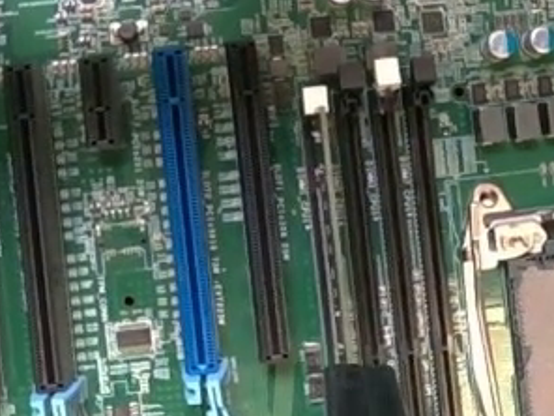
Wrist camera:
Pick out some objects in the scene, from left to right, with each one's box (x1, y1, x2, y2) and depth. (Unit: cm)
black memory slot: [4, 66, 77, 392]; 20.2 cm
black expansion slot: [77, 54, 129, 152]; 20.4 cm
blue expansion slot: [152, 47, 223, 395]; 20.8 cm
black expansion slot: [225, 39, 290, 364]; 20.6 cm
white plastic connector: [301, 86, 329, 116]; 19.7 cm
black memory slot: [335, 90, 384, 365]; 21.5 cm
white plastic connector: [372, 56, 402, 94]; 20.1 cm

